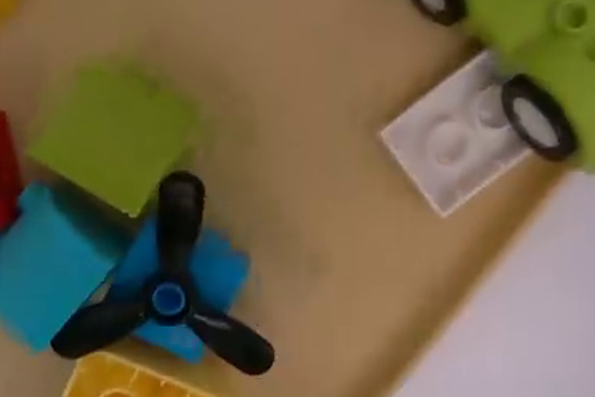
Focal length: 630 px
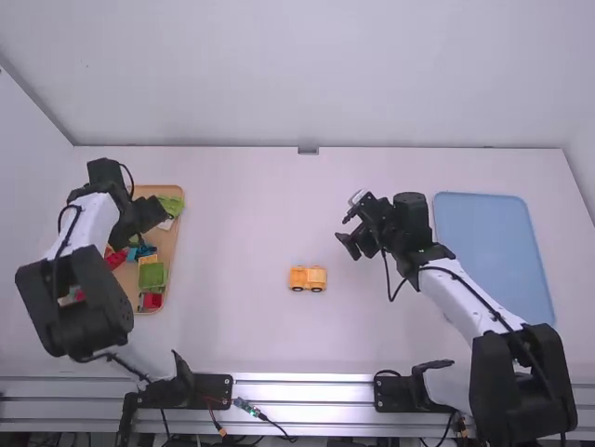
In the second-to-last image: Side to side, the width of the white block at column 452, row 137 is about 3 cm.
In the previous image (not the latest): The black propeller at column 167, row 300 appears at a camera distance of 17 cm.
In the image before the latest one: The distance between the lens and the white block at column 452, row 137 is 19 cm.
